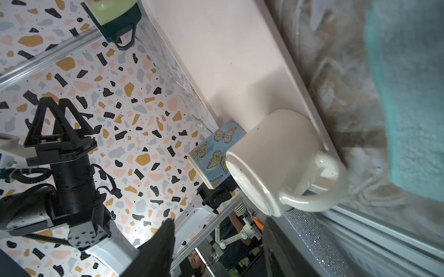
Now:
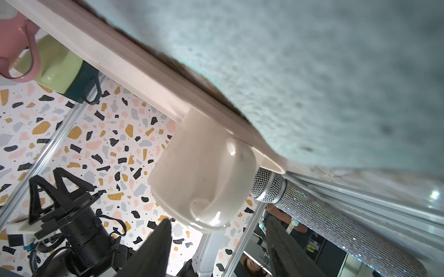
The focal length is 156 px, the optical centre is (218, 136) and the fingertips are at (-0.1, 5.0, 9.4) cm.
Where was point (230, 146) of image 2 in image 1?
[323, 159]
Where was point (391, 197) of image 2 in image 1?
[410, 231]
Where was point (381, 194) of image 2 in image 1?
[401, 227]
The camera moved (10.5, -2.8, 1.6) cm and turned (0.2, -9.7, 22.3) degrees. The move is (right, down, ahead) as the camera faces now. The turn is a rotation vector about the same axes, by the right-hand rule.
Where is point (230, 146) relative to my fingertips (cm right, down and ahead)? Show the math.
Match in image 1: (323, 159)
Lens distortion: small
With the camera's turn undone = (323, 159) rotated by (-0.2, 9.7, -22.3) degrees = (367, 110)
Disparity in x = 367 - 230 = 137 px
Pixels from centre = 367 - 218 = 149 px
Depth = (focal length * move right - pixels from centre * move ahead) / disparity = (156 * 10.5 - 149 * 1.6) / 137 = (1638 - 238.4) / 137 = 1399.6 / 137 = 10.2 cm
Right of the camera = (x - centre x) * depth / focal length = (230 - 218) * 10.2 / 156 = 0.8 cm
Down from the camera = (y - centre y) * depth / focal length = (146 - 136) * 10.2 / 156 = 0.7 cm
Offset = (right, down, depth) - fingertips = (0.8, 0.7, 10.2) - (-0.1, 5.0, 9.4) = (0.9, -4.3, 0.8) cm
Between the fingers? no
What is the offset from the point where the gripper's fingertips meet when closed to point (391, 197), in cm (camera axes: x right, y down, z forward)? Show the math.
Match in image 1: (410, 231)
Lens distortion: small
With the camera's turn undone = (410, 231) rotated by (-0.2, 9.7, -22.3) degrees = (528, 150)
Disparity in x = 528 - 391 = 137 px
Pixels from centre = 528 - 218 = 310 px
Depth = (focal length * move right - pixels from centre * move ahead) / disparity = (156 * 10.5 - 310 * 1.6) / 137 = (1638 - 496) / 137 = 1142 / 137 = 8.3 cm
Right of the camera: about 9.3 cm
Down from the camera: about 3.1 cm
Offset = (right, down, depth) - fingertips = (9.3, 3.1, 8.3) - (-0.1, 5.0, 9.4) = (9.4, -1.9, -1.1) cm
Between the fingers? no
